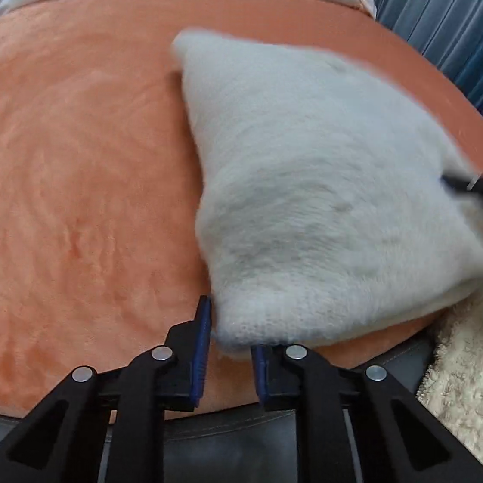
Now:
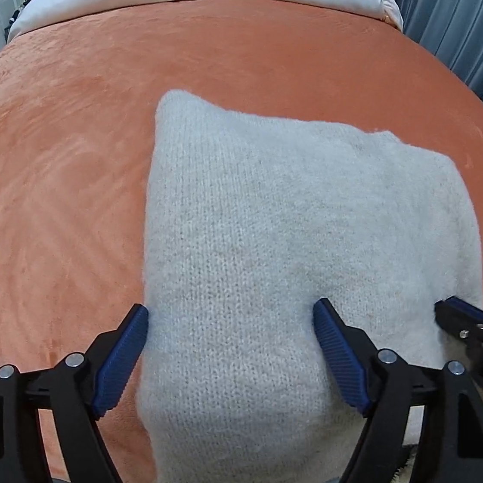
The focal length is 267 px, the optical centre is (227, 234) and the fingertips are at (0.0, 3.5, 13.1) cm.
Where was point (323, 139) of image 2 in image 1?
[328, 63]
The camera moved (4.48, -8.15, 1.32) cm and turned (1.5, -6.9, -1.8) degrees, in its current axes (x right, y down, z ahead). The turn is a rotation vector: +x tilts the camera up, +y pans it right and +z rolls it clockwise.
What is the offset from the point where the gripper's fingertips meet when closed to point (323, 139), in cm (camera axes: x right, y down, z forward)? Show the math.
Match in image 1: (328, 63)
Lens distortion: too large to triangulate
Depth ≈ 17.9 cm
Right of the camera ≈ 7.1 cm
Down from the camera ≈ -7.0 cm
Offset = (right, down, depth) - fingertips = (7.1, -7.0, 17.9) - (0.0, 3.5, 13.1) = (7.1, -10.5, 4.8) cm
Between the fingers? no
